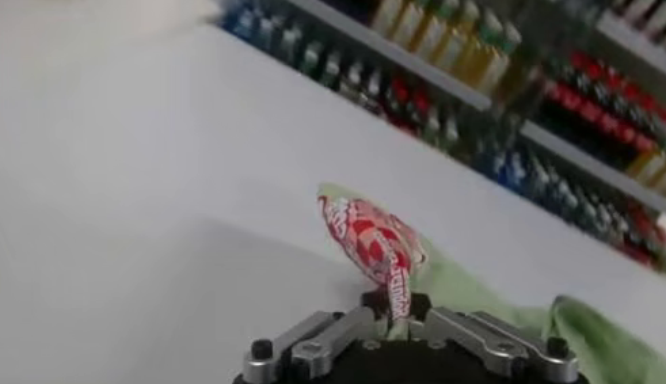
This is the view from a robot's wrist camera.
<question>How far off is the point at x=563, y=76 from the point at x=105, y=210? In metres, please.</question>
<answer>Approximately 1.377 m</answer>
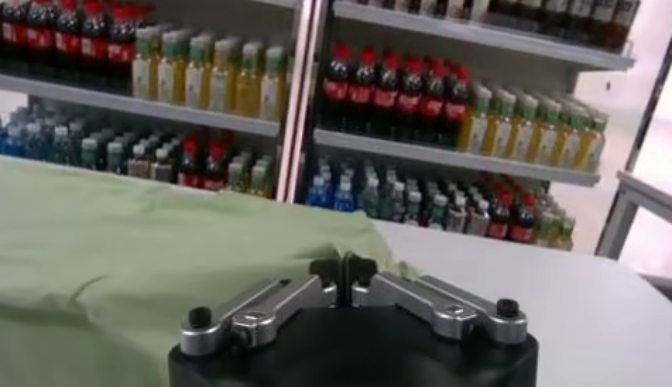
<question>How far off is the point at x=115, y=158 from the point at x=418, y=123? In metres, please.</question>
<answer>Approximately 0.918 m</answer>
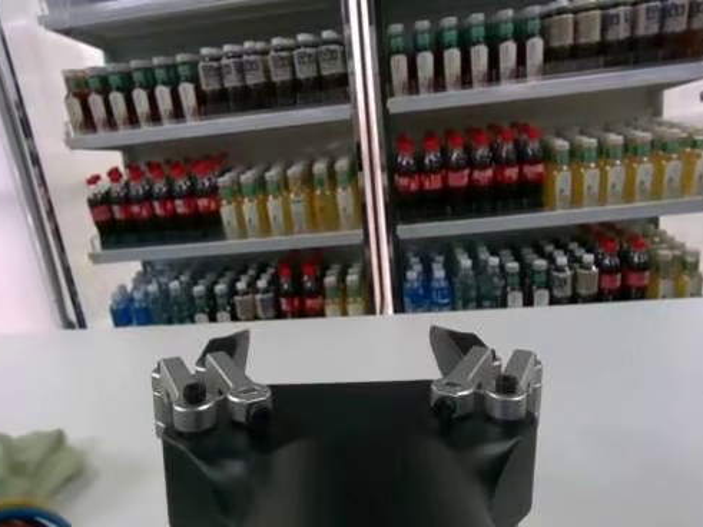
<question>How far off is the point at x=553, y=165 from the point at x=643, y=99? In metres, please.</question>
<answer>Approximately 0.541 m</answer>
